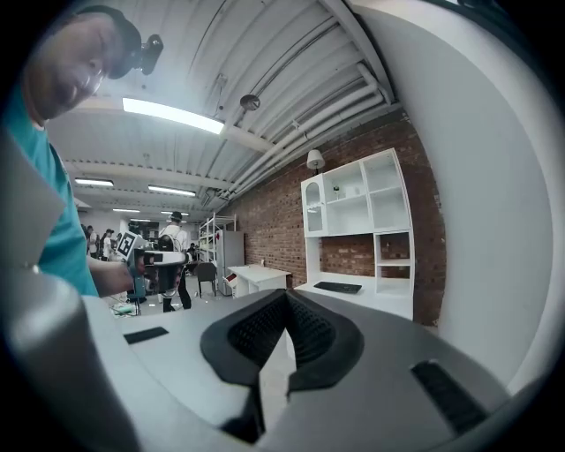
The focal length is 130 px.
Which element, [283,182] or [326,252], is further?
[283,182]

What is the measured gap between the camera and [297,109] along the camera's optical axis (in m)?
1.50

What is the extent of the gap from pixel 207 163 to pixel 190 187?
1.55 metres

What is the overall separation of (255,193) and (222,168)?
104.2 cm

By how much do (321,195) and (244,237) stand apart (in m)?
2.50

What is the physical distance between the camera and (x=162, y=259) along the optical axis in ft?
0.76

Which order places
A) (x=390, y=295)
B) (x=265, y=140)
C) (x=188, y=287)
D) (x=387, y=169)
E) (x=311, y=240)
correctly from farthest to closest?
(x=188, y=287) → (x=265, y=140) → (x=311, y=240) → (x=387, y=169) → (x=390, y=295)

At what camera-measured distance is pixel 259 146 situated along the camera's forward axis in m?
2.04

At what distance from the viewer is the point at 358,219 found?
1260 millimetres

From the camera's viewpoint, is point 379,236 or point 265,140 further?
point 265,140

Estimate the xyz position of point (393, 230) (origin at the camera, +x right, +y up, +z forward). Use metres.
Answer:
(0.812, -0.037, 0.831)

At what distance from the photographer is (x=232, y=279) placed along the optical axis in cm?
227.7

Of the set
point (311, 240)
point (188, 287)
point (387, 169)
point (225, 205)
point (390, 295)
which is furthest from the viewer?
point (225, 205)

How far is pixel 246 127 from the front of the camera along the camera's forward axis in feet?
5.76

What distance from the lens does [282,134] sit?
1982mm

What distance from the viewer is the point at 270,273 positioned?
2.06m

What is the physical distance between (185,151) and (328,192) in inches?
108.99

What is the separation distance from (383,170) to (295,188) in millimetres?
1282

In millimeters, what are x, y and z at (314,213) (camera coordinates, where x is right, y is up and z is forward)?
(328, 134, 1393)

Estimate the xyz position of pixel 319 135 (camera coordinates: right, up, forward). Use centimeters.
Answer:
(46.1, 118.0, 152.2)

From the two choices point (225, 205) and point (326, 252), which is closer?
point (326, 252)

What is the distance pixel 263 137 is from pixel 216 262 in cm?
298.2

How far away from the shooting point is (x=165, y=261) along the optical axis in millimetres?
233
